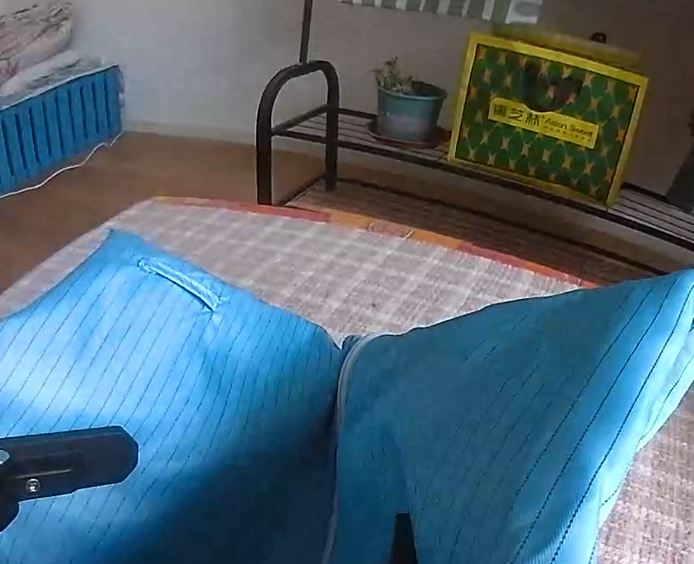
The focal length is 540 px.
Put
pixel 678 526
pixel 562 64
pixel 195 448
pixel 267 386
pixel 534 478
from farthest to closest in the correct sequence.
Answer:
pixel 562 64
pixel 678 526
pixel 267 386
pixel 195 448
pixel 534 478

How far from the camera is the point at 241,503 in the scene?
19.1 cm

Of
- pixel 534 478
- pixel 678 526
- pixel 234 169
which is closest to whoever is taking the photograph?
pixel 534 478

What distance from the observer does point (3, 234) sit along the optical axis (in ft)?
4.42

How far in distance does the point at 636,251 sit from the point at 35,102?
1.95 m

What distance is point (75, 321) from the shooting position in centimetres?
15.8

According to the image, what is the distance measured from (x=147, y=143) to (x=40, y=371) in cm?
195.2

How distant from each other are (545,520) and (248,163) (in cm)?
171.2

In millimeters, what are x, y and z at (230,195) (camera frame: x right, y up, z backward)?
(-332, 253, -1497)

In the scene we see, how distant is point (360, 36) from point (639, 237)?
0.91 m

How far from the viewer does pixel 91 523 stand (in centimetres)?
15.4

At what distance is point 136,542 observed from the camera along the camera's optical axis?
0.543 feet

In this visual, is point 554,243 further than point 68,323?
Yes

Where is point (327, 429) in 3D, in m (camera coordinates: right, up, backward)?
(-0.009, -0.061, -0.218)

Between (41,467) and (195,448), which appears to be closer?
(41,467)

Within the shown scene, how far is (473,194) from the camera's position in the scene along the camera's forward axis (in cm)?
138.1

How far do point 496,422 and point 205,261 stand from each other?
50.7 cm

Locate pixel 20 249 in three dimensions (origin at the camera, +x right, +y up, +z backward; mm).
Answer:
(-890, 130, -1269)

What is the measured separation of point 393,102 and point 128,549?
1034 mm

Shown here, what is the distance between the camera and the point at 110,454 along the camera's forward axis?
14.8cm

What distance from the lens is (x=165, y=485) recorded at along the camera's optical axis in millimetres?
171

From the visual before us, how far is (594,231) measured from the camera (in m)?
1.27

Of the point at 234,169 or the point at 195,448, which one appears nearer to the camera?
the point at 195,448
